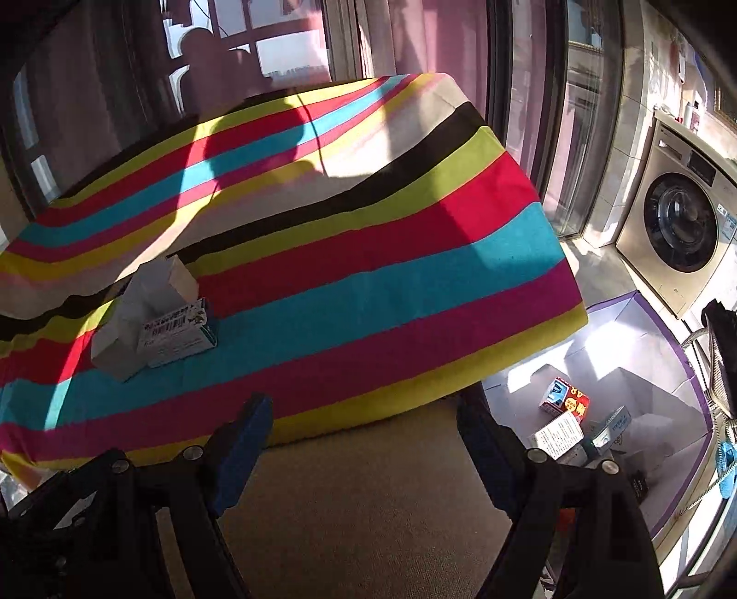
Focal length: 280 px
(1) the depth at the spot at pixel (409, 249) in cm? Tell me briefly.
Solution: Looks like 26.1 cm.
(2) So how far away from us is the spot at pixel (385, 170) in this picture in cm? Tell me briefly.
Solution: Depth: 32.3 cm.
(3) how far away is the spot at pixel (484, 465) from the camera in this shot
Report lengths in cm. Answer in a sentence.
Solution: I'd estimate 8.1 cm.
(4) Report the point-to-point distance between the spot at pixel (484, 465) and the spot at pixel (167, 156). Report lengths in cm. Tell me briefly.
Solution: About 64.4 cm apart.
(5) From the camera, how far is the spot at pixel (489, 257) in cm? Tell me briefly.
Solution: Roughly 24.4 cm from the viewpoint.
(6) Between the spot at pixel (385, 170) and the spot at pixel (409, 249), how far is it in cm? Tell me briefly.
Solution: roughly 13.5 cm
